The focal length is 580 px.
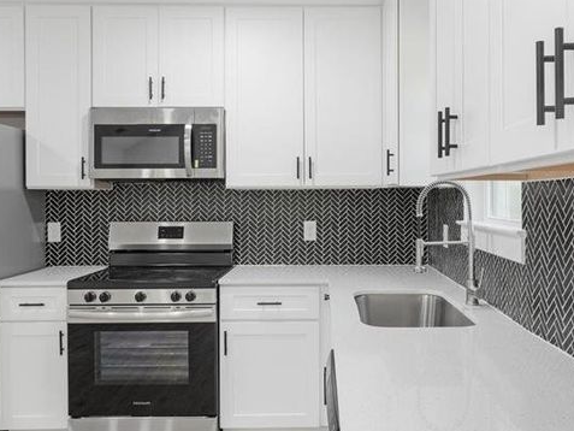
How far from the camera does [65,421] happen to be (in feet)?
10.1

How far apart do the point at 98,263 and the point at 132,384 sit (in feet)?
3.21

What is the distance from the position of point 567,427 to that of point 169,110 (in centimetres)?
271

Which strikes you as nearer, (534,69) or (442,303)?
(534,69)

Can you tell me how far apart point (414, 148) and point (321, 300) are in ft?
2.96

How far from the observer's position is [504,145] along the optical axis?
3.40 ft

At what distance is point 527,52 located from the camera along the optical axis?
0.90 m

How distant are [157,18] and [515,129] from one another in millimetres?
2750

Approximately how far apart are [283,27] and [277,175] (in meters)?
0.83

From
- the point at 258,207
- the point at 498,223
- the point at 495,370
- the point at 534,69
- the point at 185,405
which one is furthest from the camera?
the point at 258,207

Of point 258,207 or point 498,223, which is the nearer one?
point 498,223

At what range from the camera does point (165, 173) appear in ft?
10.7

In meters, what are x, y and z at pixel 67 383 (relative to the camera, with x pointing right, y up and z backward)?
(-1.08, -0.83, -3.03)

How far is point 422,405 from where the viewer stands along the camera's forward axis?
116 cm

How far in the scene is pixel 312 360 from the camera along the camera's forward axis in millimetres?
2986

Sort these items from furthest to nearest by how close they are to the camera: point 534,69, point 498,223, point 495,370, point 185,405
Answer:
point 185,405
point 498,223
point 495,370
point 534,69

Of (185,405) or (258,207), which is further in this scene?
(258,207)

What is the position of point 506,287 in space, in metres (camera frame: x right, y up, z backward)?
(0.77, -0.25, -2.01)

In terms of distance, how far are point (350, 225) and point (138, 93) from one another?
1451 millimetres

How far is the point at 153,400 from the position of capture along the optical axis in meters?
2.95

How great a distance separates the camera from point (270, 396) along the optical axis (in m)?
3.00

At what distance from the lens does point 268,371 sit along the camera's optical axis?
2997 mm

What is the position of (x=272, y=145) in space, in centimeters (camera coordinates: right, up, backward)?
(-7, 40, -331)
